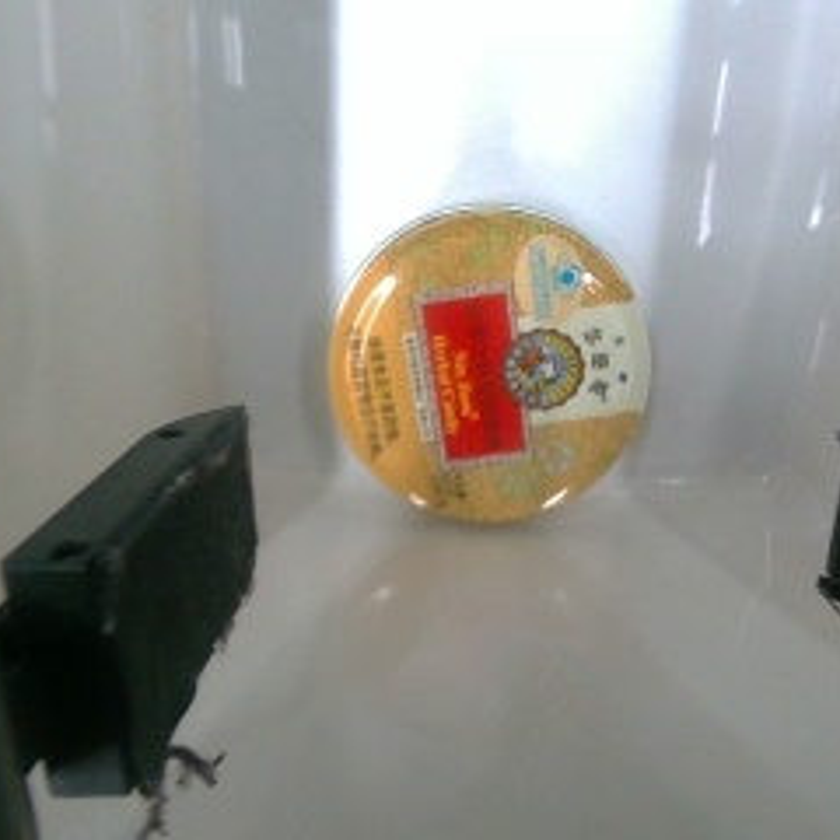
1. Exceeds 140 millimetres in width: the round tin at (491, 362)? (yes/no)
no
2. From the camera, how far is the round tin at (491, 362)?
16.2 centimetres
